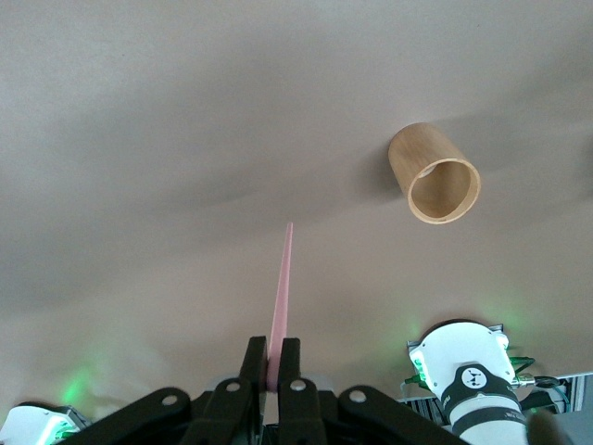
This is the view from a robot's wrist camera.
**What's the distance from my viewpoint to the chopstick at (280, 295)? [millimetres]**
about 204 mm

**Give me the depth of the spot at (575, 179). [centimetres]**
about 52.1 cm

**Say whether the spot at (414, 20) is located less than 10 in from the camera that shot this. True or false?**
false

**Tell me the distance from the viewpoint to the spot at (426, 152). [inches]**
about 15.9 in

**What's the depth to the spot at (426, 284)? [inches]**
about 25.2 in

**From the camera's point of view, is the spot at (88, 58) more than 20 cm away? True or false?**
true

